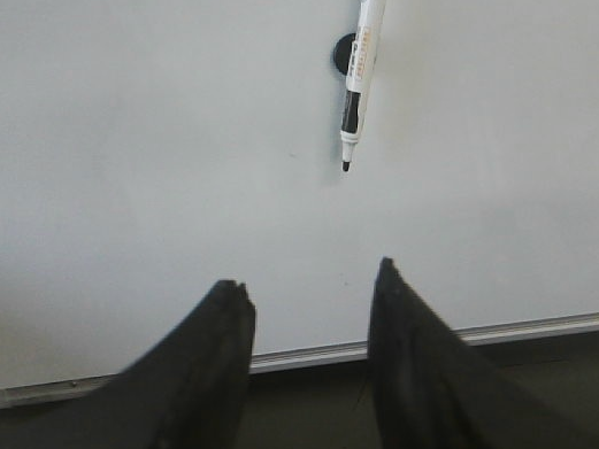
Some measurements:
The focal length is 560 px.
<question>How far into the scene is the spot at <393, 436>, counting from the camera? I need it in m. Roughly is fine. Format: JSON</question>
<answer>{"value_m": 0.10}</answer>
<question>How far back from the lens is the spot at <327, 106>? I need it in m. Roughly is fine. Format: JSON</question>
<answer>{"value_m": 0.39}</answer>
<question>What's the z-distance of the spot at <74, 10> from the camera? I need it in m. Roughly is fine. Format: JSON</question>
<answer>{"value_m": 0.36}</answer>
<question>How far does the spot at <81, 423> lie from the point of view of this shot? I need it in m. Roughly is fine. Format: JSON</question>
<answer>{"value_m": 0.07}</answer>
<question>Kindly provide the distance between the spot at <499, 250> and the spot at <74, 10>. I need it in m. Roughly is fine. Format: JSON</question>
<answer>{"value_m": 0.35}</answer>
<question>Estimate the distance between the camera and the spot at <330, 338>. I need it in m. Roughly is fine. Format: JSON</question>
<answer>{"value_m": 0.48}</answer>
